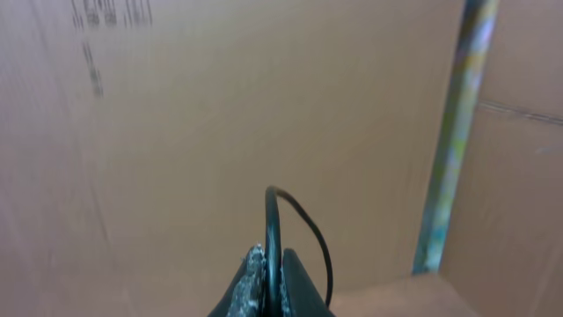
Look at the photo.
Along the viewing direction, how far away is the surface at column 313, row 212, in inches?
Looks like 23.9 in.
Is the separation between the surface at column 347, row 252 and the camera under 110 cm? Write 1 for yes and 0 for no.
1
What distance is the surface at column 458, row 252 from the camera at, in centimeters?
The camera is 66.5 cm from the surface at column 458, row 252.
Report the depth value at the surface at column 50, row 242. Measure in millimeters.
I'd estimate 511 mm.
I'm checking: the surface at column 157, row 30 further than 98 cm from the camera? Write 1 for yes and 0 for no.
0
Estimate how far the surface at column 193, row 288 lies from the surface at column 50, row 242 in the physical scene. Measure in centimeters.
Approximately 28.0 cm.
